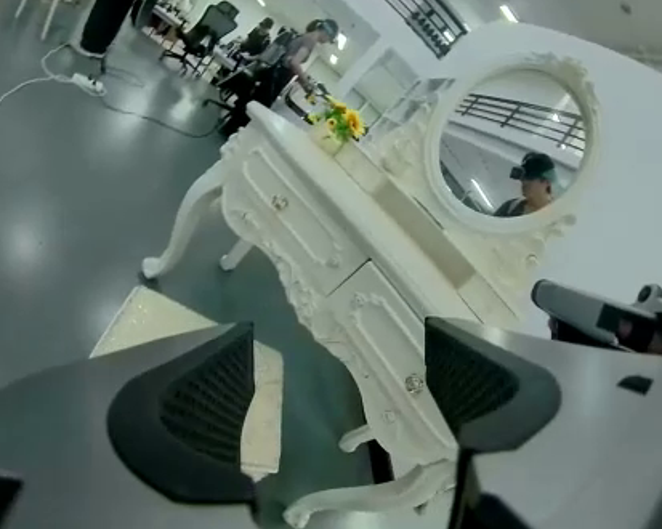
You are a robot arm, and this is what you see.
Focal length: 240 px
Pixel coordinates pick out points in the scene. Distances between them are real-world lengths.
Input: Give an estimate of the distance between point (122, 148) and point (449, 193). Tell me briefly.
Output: Around 1689 millimetres, point to point.
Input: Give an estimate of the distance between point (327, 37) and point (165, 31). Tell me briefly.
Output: Around 3204 millimetres, point to point.
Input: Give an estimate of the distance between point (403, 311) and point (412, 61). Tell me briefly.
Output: Around 4184 millimetres, point to point.
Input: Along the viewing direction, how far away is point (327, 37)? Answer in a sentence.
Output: Its depth is about 1467 millimetres.
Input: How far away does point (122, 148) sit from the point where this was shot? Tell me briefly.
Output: 1052 millimetres from the camera.
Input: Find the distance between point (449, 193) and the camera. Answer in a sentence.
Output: Its depth is about 681 millimetres.
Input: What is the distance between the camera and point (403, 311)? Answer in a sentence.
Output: It's roughly 396 millimetres from the lens.
